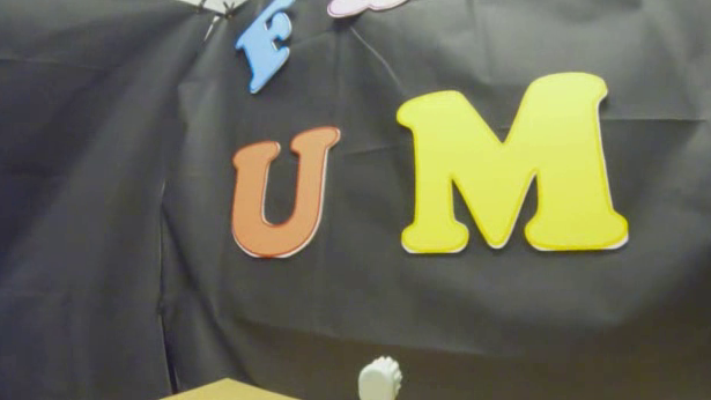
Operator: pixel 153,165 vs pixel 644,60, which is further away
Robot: Pixel 153,165.
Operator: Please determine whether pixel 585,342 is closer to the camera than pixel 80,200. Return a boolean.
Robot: True
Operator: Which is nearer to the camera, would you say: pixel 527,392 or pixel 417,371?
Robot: Pixel 527,392.
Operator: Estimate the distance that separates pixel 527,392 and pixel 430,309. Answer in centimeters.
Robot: 21.9 cm.
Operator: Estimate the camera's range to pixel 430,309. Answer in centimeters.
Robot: 55.2 cm.
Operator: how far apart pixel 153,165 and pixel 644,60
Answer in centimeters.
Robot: 137.8 cm.
